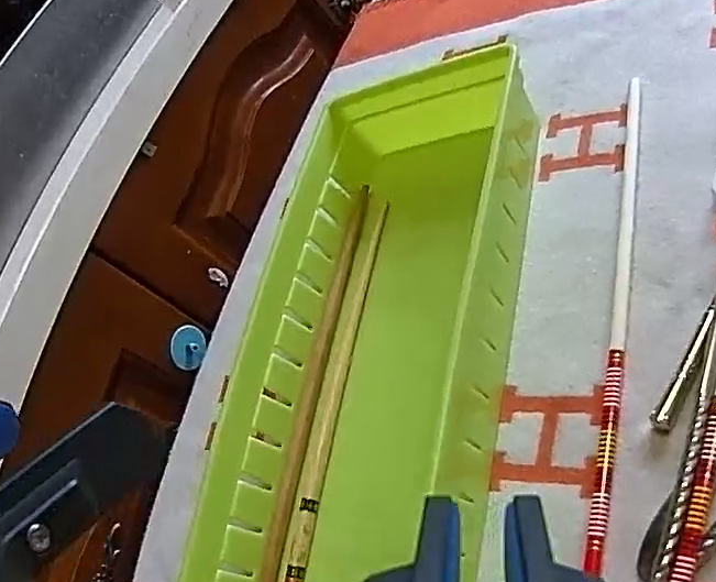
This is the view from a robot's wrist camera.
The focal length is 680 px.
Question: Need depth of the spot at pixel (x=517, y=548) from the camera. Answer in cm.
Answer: approximately 10.1cm

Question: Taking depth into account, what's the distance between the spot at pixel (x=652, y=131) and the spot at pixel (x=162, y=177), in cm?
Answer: approximately 38.6cm

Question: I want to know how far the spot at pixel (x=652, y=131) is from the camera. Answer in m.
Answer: approximately 0.285m

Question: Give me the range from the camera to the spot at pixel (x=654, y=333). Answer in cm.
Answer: approximately 23.6cm

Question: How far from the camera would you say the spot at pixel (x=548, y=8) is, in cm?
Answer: approximately 38.1cm

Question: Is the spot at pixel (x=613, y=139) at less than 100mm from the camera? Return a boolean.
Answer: false

